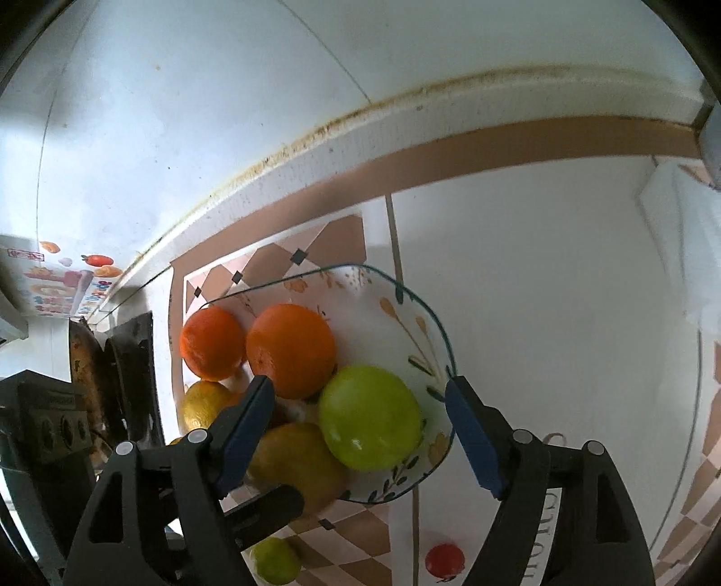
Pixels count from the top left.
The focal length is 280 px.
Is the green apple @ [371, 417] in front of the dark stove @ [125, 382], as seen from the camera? yes
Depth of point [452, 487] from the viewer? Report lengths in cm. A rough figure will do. about 15cm
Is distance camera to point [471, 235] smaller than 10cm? no
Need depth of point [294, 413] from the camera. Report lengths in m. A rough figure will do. about 0.21m
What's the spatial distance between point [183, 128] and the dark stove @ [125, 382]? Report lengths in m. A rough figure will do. about 0.48m
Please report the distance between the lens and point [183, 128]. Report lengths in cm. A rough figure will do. about 14cm
